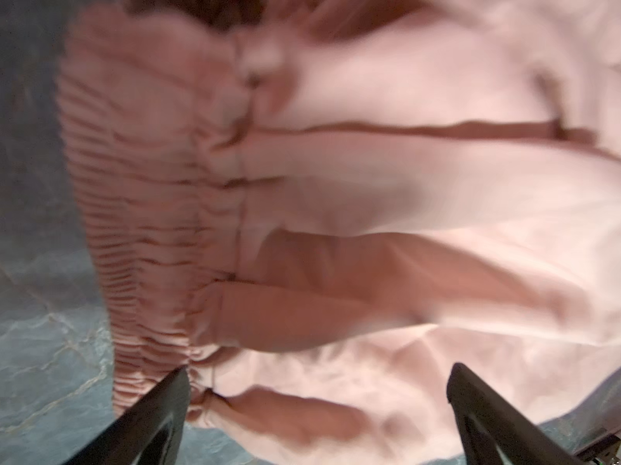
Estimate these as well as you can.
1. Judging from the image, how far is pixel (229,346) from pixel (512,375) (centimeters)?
about 17.8 centimetres
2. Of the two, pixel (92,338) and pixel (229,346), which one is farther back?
pixel (92,338)
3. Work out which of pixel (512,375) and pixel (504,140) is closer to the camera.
pixel (504,140)
